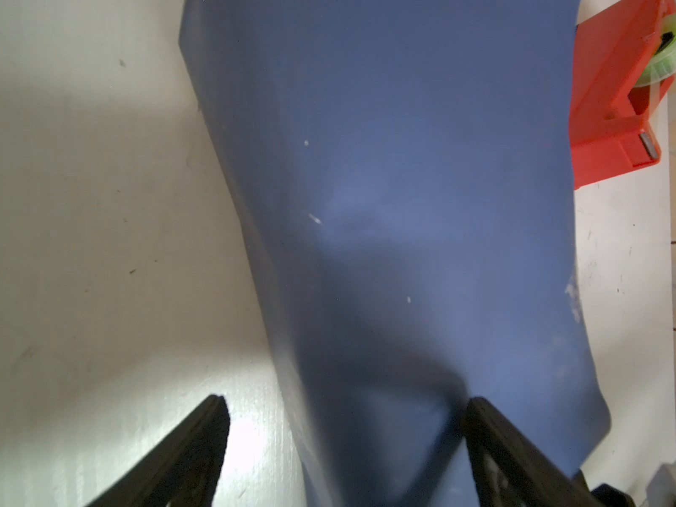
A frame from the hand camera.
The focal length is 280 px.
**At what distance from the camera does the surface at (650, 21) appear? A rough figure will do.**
0.22 m

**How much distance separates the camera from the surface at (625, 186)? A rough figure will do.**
0.35 m

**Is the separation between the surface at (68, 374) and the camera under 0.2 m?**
yes

